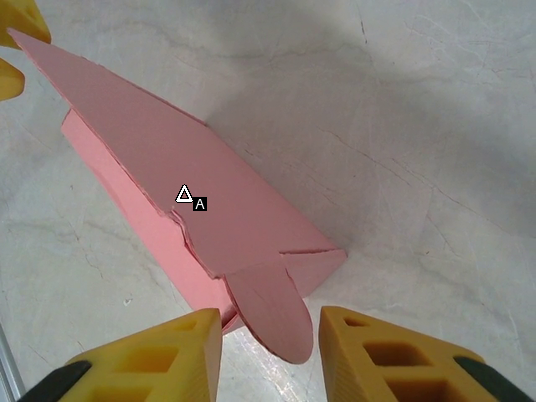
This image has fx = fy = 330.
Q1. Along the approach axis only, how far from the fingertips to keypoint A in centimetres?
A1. That'd be 3.2 cm.

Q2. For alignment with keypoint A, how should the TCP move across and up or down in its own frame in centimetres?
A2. It needs 2.8 cm left and 2.7 cm up.

